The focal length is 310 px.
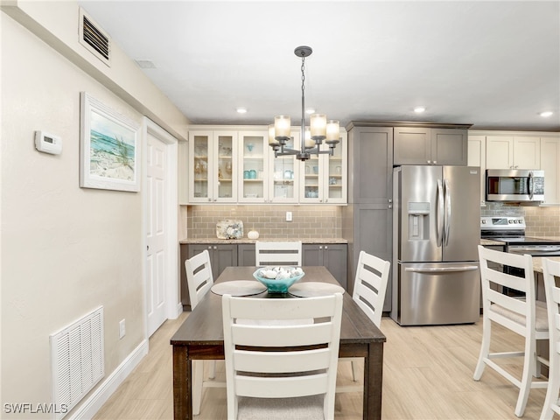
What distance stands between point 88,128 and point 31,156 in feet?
1.69

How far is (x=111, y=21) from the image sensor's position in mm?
1914

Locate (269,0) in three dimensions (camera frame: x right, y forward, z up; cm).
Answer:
(-5, 169, 113)

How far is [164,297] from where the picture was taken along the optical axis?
372cm

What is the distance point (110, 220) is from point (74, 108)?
793 mm

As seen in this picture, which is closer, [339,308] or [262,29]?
[339,308]

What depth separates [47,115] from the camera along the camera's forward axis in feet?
5.34

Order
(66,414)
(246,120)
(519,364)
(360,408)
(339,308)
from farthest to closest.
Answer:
(246,120) > (519,364) > (360,408) > (66,414) > (339,308)

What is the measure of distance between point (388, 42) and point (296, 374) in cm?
214

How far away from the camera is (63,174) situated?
68.7 inches

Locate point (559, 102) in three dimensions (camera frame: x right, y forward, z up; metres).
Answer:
(2.96, 3.29, 1.13)

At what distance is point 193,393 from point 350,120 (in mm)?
3373

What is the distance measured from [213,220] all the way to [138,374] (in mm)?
2246

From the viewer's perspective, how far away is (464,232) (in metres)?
3.61

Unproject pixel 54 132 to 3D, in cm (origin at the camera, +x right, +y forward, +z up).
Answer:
(-122, 168, 42)

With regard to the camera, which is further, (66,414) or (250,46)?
(250,46)

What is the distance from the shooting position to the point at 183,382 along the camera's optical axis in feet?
4.45

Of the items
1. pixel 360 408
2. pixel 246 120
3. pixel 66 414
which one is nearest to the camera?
pixel 66 414

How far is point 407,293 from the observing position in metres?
3.60

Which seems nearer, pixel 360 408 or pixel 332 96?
pixel 360 408

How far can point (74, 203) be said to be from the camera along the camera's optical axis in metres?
1.85

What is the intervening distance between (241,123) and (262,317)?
3476 mm

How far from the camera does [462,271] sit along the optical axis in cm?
362
